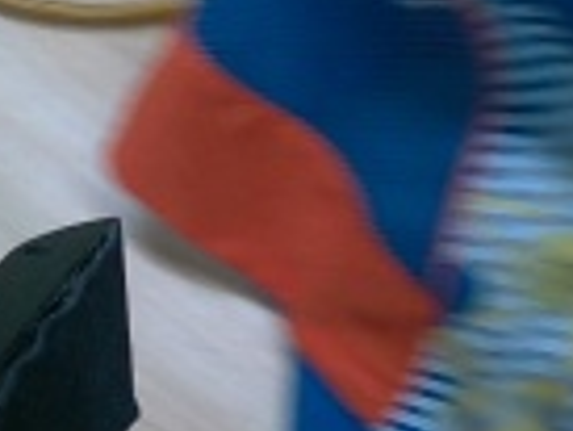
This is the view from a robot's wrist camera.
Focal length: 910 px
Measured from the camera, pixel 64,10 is 9.5 inches away.
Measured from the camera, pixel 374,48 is 6.7 inches away.
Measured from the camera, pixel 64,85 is 9.3 inches away.
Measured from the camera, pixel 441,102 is 6.4 inches away.
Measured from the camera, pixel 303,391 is 7.9 inches away.
